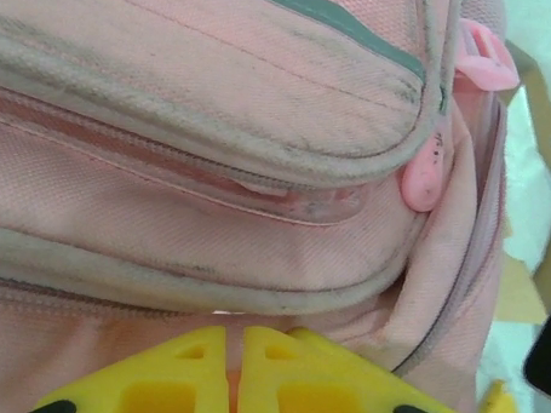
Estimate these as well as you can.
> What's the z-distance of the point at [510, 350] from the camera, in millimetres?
Roughly 578 millimetres.
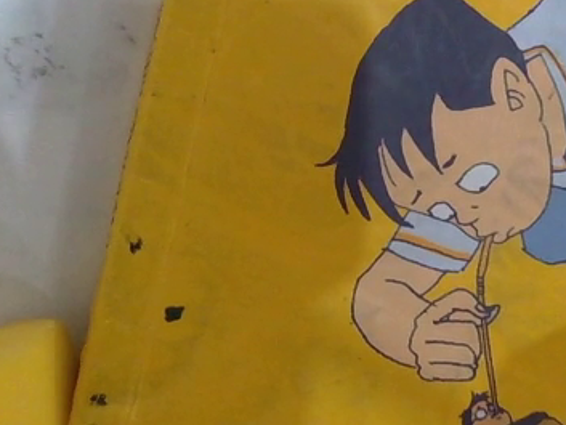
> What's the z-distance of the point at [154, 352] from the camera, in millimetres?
Roughly 93 millimetres.
